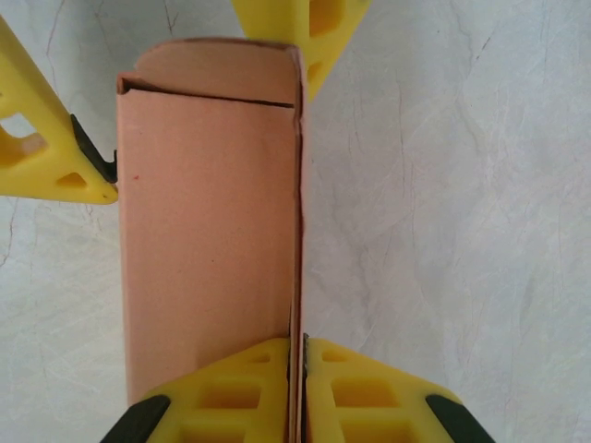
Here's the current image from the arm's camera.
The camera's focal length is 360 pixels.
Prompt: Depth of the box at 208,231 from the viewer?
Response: 8.0 centimetres.

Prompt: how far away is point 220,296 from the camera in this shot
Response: Roughly 8.3 centimetres.

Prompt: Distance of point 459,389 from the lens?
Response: Roughly 27.2 centimetres from the viewpoint.

